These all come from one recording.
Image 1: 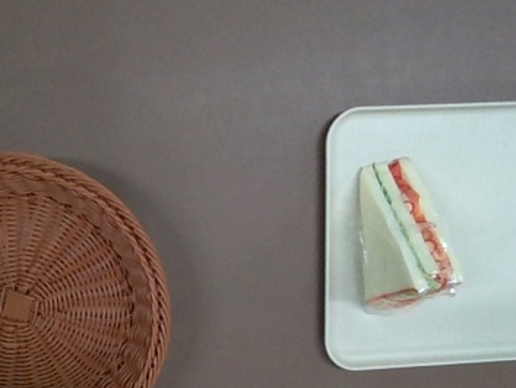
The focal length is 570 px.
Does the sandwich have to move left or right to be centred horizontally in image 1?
left
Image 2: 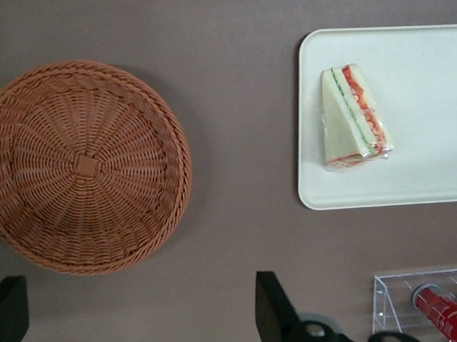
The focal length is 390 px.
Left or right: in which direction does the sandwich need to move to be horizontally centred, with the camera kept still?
left
